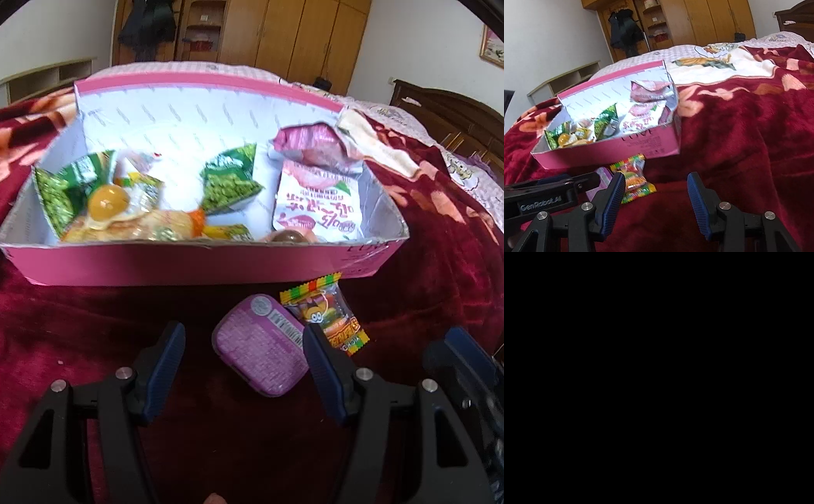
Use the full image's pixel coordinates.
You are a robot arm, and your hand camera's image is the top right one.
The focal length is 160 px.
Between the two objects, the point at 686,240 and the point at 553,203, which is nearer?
the point at 553,203

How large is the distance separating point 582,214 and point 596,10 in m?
4.040

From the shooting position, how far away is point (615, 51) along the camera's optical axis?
326.7 cm

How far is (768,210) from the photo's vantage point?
0.095m

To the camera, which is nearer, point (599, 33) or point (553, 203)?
point (553, 203)

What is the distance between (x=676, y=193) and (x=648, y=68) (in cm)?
23.3

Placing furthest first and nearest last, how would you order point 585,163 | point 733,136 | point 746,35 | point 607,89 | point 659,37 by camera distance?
point 659,37
point 746,35
point 607,89
point 585,163
point 733,136

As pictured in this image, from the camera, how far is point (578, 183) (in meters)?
0.135

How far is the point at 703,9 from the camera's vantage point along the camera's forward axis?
7.066 ft

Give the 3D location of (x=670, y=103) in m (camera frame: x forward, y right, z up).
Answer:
(0.245, 0.018, 0.036)

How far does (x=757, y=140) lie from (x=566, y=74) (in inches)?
73.55

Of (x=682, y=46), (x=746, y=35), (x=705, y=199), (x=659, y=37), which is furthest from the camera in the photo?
(x=659, y=37)

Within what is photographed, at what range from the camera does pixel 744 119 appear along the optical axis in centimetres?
18.4

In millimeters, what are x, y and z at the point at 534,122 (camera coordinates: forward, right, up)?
(419, -427, 18)

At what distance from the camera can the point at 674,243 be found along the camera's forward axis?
0.111 meters

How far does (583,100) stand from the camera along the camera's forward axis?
344 mm

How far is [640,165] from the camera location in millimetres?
197

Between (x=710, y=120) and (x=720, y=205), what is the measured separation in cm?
16.3

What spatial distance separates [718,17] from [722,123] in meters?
2.926

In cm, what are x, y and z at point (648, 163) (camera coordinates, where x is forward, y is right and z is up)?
(20.4, -1.4, -4.9)

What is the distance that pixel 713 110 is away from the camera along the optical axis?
238 mm

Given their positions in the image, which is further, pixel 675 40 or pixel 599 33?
pixel 599 33

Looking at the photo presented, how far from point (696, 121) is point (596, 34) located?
344.1 cm
